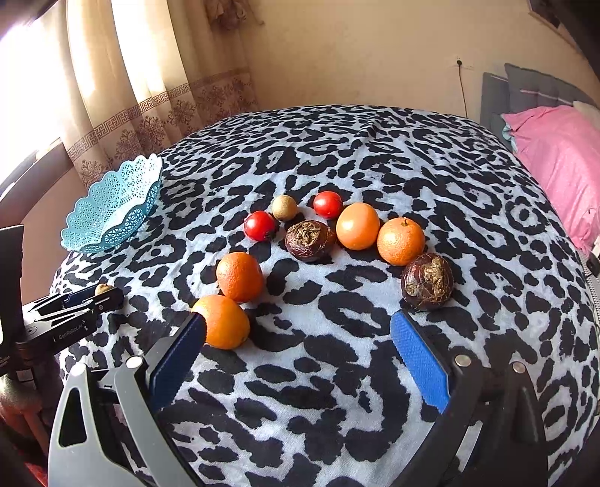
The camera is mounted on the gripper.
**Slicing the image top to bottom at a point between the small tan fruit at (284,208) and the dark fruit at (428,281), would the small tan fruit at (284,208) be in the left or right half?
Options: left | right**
left

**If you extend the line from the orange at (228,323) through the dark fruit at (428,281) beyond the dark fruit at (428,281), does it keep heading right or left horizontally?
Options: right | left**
right

